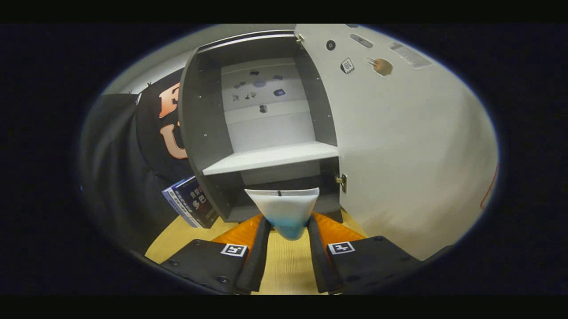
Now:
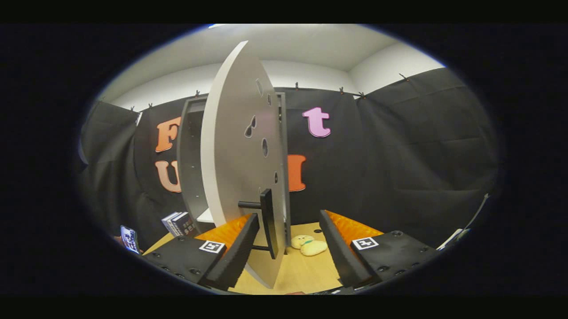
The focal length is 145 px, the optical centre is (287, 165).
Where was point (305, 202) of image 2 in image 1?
hidden
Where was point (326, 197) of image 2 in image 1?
hidden
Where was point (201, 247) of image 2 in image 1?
on the gripper
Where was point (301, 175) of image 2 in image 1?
hidden
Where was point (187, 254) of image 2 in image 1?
on the gripper
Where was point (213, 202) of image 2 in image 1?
moved
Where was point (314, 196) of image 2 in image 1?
hidden
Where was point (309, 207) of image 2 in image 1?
hidden
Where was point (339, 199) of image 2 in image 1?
hidden
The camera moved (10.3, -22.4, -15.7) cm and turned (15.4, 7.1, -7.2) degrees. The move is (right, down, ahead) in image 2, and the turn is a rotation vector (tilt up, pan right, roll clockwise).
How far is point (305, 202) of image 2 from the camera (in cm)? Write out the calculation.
In image 1: hidden, so can't triangulate
Depth ~ 95.6 cm
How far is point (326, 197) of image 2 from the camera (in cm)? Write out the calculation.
In image 1: hidden, so can't triangulate
Depth ~ 96.1 cm
